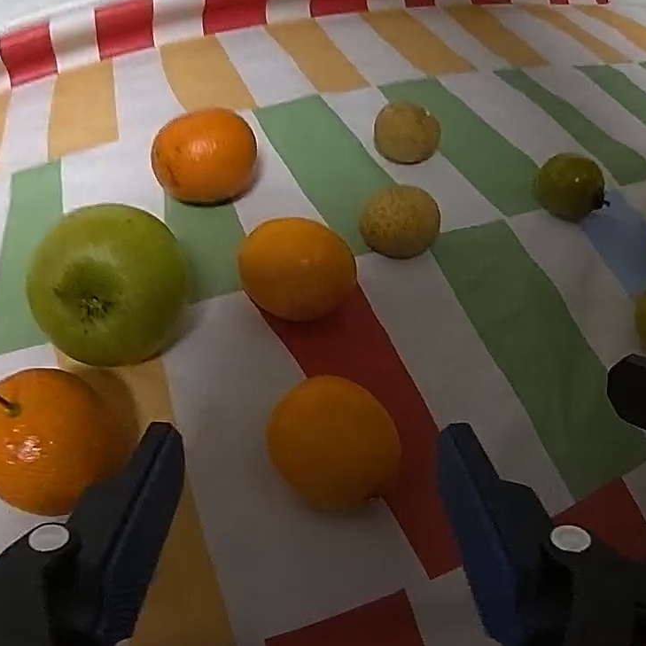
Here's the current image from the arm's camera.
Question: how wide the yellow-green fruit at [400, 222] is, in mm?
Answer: It's about 28 mm across.

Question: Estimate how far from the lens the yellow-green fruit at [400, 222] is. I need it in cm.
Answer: Looks like 18.5 cm.

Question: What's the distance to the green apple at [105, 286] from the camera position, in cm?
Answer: I'd estimate 14.2 cm.

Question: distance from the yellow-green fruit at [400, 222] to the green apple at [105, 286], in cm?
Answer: My estimate is 10.0 cm.

